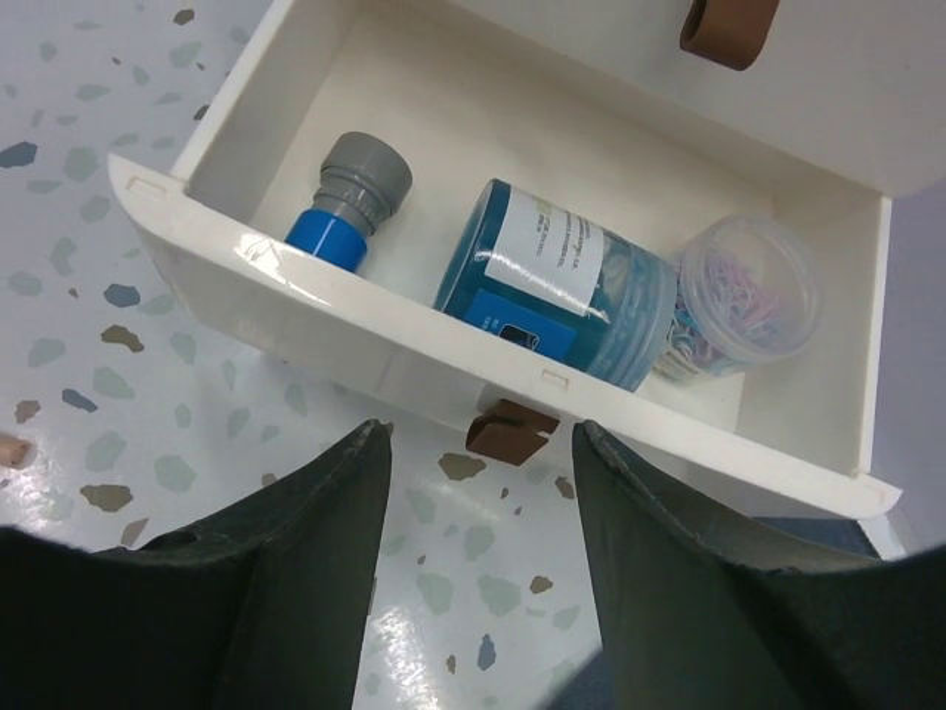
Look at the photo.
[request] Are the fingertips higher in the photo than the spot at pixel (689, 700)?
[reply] Yep
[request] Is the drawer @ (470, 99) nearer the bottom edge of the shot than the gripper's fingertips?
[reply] Nope
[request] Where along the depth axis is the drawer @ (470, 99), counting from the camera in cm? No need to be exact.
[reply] 23 cm
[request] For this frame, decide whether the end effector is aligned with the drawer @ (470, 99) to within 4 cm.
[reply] Yep
